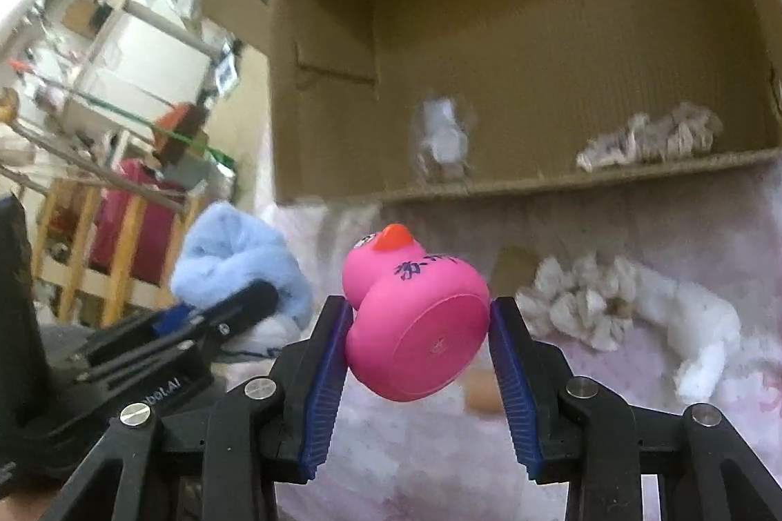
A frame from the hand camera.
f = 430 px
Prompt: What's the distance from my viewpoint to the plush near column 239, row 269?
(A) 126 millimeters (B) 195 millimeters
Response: B

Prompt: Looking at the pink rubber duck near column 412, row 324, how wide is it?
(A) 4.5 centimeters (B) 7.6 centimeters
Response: A

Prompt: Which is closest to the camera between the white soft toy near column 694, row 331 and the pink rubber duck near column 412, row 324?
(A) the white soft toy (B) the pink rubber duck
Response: B

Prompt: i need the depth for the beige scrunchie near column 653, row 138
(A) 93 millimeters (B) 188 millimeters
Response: B

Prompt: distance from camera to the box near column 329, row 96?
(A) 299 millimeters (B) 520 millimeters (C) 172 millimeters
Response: A

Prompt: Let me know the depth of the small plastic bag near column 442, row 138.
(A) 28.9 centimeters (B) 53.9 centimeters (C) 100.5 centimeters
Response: A

